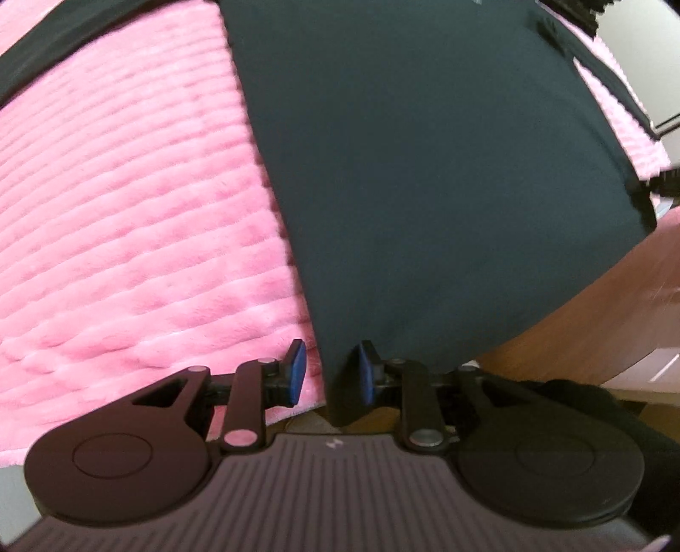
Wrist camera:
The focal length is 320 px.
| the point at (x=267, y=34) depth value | 7 inches |
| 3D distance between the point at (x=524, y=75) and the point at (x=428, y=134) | 7 inches |
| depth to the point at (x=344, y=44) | 8 inches |
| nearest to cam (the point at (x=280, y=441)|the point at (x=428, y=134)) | the point at (x=280, y=441) |
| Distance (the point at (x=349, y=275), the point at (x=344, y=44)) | 7 inches |
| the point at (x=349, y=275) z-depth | 7 inches |
